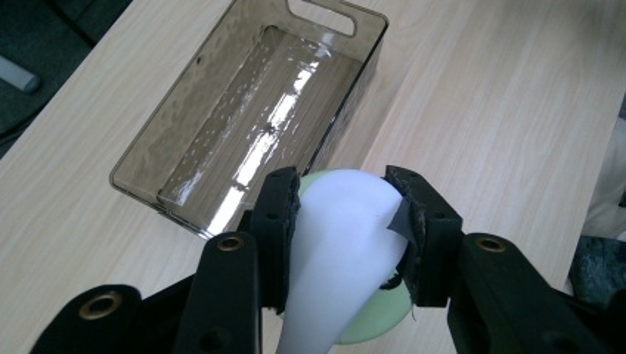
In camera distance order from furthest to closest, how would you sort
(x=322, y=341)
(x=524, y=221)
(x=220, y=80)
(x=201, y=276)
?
(x=220, y=80)
(x=524, y=221)
(x=322, y=341)
(x=201, y=276)

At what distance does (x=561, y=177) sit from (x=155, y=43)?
1.637 ft

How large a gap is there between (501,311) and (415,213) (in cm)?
3.5

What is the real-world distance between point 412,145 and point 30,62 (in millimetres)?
1408

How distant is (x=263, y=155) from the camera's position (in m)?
0.356

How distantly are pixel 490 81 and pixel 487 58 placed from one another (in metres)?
0.032

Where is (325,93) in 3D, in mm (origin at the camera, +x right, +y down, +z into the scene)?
(14, -98, 374)

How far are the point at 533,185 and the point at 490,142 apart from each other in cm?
6.1

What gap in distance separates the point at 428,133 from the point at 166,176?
293 millimetres

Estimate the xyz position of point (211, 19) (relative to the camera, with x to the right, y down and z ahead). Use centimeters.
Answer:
(-13.2, -20.5, 41.4)

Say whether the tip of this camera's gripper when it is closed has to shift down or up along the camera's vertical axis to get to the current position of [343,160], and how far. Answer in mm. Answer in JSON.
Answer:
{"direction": "up", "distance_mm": 26}

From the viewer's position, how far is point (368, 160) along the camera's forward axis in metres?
0.349

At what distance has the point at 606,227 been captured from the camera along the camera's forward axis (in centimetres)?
36.1

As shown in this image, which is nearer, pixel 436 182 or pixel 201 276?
pixel 201 276

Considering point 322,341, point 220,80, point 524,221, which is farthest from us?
point 220,80

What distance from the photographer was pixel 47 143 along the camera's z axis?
377 mm

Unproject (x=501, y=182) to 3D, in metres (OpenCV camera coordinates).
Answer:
(0.197, 0.005, 0.334)

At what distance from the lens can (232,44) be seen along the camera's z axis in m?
0.356

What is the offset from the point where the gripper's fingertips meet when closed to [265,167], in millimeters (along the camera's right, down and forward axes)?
(-62, -18, 238)

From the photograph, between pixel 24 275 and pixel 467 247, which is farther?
pixel 24 275

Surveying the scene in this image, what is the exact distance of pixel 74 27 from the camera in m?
1.083

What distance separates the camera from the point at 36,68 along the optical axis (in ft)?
3.679

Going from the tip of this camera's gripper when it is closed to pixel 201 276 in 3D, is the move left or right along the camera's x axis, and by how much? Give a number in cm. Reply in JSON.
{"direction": "left", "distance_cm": 3.1}

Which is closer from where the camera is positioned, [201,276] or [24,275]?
[201,276]

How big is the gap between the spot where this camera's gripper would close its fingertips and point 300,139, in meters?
0.252

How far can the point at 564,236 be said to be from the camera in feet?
1.036

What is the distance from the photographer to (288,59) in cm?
38.8
